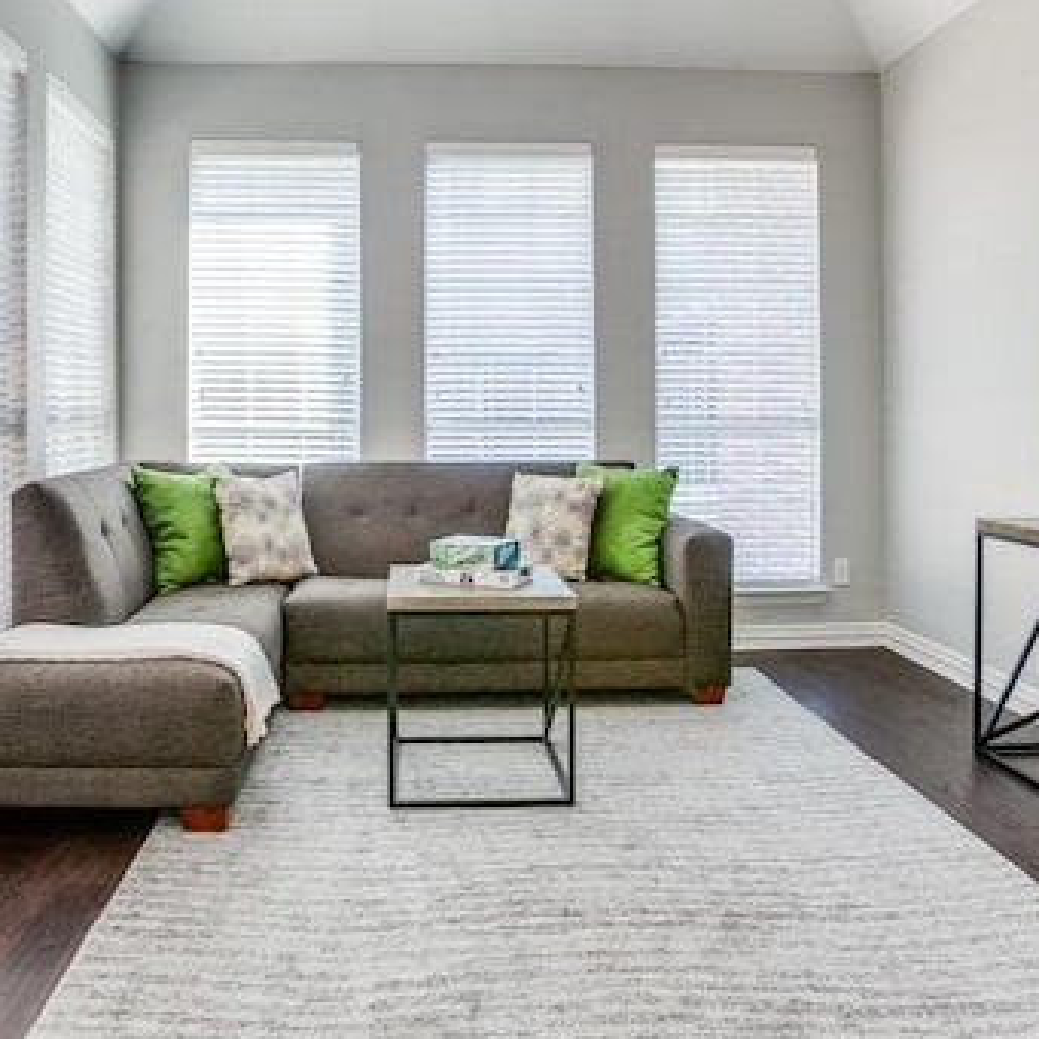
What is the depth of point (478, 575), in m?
3.13
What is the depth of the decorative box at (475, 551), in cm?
323.0
